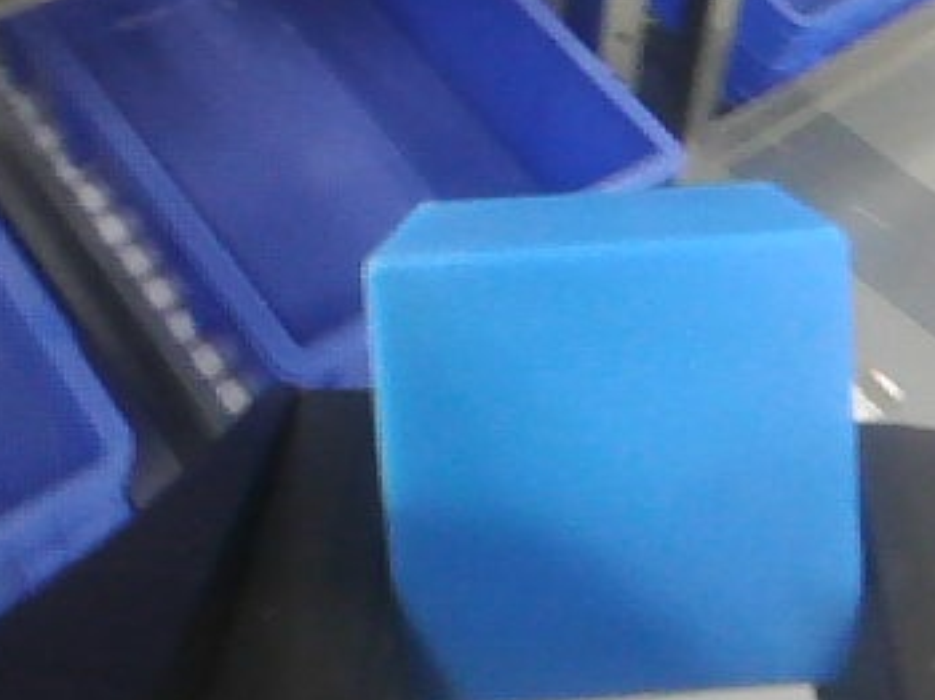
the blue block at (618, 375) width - 0.035 m.
